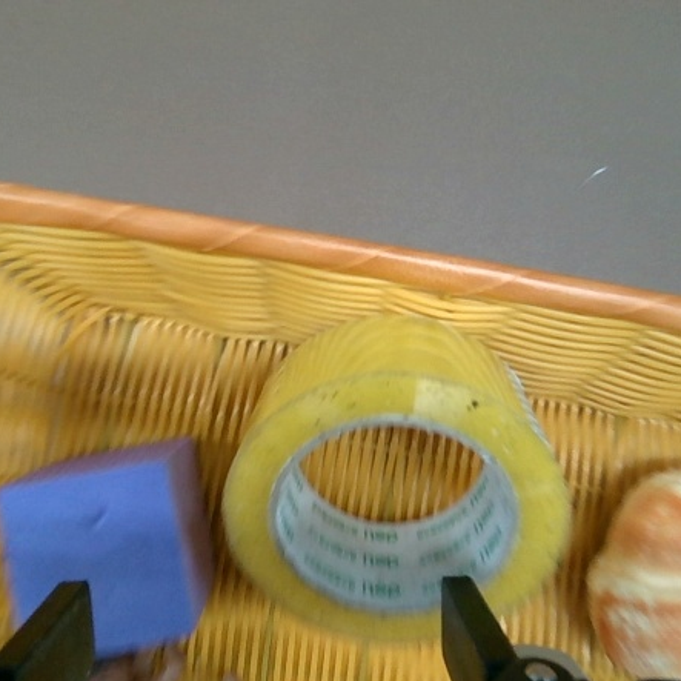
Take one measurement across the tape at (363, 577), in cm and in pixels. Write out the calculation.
True size: about 10.7 cm
Opposite edges: (227, 540), (537, 426)
Size in pixels = sqrt((537 - 227)^2 + (540 - 426)^2) = 330 px
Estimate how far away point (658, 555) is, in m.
0.215
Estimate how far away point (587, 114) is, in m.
0.262
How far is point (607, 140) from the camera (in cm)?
26.2
